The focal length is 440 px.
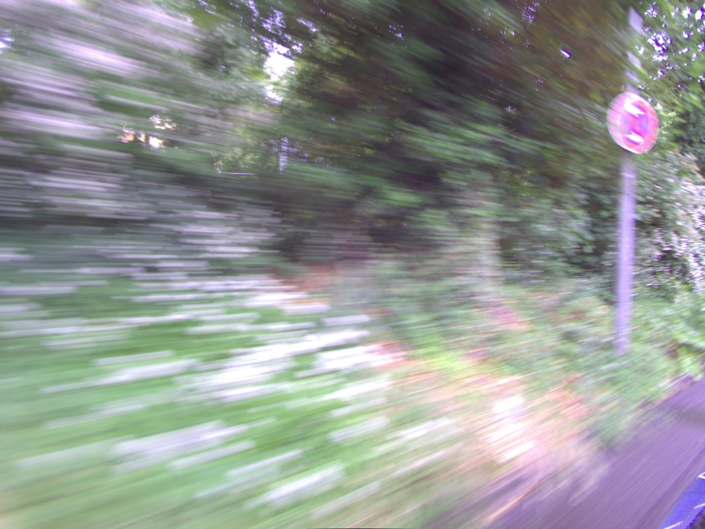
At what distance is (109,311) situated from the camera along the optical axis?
128 inches

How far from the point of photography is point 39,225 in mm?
3788

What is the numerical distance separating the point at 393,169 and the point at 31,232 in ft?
11.4

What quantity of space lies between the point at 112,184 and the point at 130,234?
1.53 feet

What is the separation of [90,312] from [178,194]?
115 centimetres

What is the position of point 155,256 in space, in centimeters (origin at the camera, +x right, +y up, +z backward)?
(-156, 6, -351)

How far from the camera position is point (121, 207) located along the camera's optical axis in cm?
341

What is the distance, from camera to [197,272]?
4.05 metres

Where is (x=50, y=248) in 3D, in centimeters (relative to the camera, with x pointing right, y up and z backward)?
(-220, 11, -324)

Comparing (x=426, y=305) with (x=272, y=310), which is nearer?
(x=272, y=310)

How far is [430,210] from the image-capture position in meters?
4.71

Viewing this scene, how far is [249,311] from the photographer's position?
359 cm

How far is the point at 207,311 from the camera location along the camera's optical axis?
10.2 feet

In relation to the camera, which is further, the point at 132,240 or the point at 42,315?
the point at 132,240

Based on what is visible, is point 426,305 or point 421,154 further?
point 426,305

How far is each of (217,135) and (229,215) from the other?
3.00ft

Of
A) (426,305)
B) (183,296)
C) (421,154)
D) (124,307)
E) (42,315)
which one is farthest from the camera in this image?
(426,305)

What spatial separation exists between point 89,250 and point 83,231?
0.25 metres

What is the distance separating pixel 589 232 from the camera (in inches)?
367

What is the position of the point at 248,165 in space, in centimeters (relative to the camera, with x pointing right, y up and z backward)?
(-100, 92, -421)

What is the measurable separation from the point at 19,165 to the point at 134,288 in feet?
5.02

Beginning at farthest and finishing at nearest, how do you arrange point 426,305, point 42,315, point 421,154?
point 426,305 > point 421,154 > point 42,315

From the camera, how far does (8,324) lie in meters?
2.85
